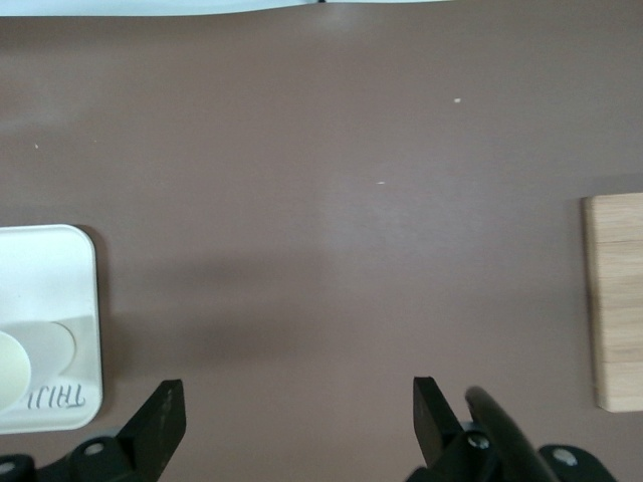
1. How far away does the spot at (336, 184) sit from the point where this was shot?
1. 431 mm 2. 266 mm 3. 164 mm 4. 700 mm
1
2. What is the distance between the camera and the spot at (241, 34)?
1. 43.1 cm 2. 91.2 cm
1
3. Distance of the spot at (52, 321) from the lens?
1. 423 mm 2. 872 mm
1
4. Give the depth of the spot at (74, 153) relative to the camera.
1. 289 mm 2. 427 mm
2
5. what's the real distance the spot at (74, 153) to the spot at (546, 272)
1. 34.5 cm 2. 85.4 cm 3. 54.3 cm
3
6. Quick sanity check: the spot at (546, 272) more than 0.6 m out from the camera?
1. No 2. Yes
1
